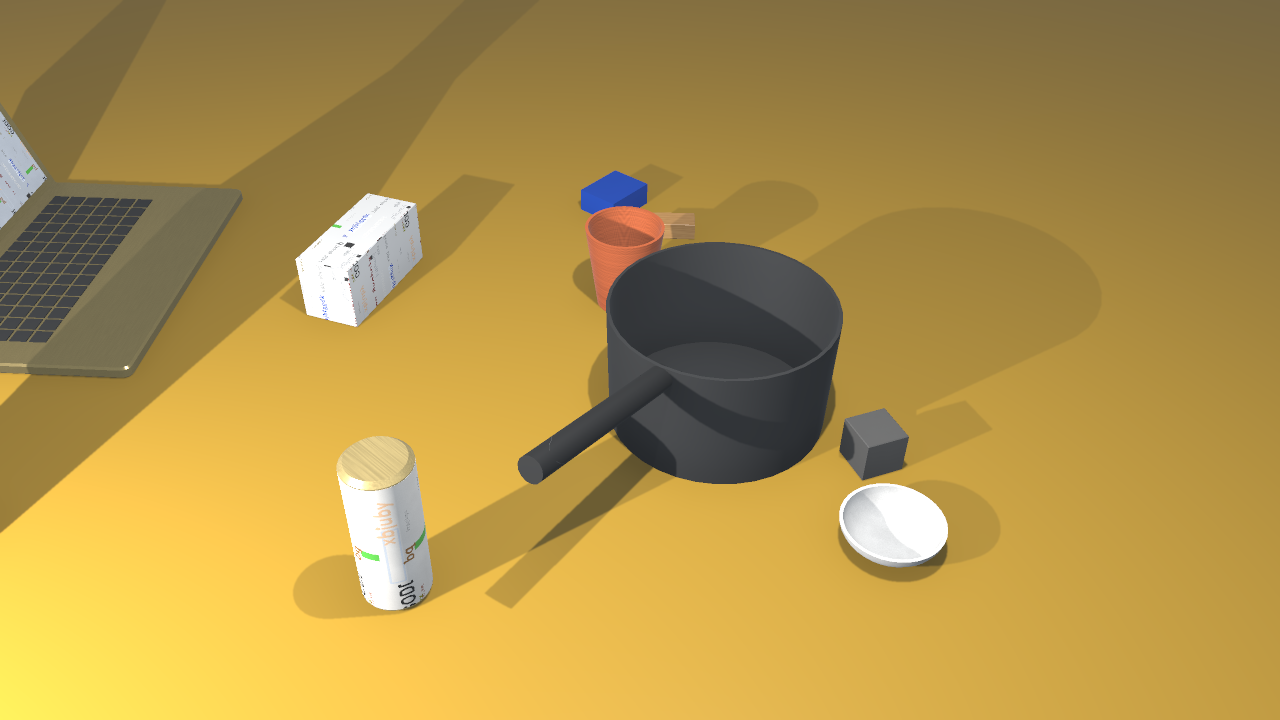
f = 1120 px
**How far is it from the box located at (360, 259) over to the bowl located at (893, 525)? I need it in cm. Just the number.**
55.6

**Is it more than 70 centimeters from the camera to the bowl located at (893, 525)? Yes or no?**
Yes

**Is the box located at (360, 259) less than 40 centimeters away from where the picture was taken? Yes or no?**
No

**So how far away from us is the point at (519, 427) in this picture? I need it in cm. Just the number.**
99.2

**Depth check: which is nearer the camera, the laptop located at (93, 263) or the cube located at (873, 444)?**
cube

**Give me the range from the camera to the point at (356, 230). I need it in cm. Just the number.**
111.5

**is the point at (796, 399) nearer to camera compared to the point at (715, 351)
Yes or no?**
Yes

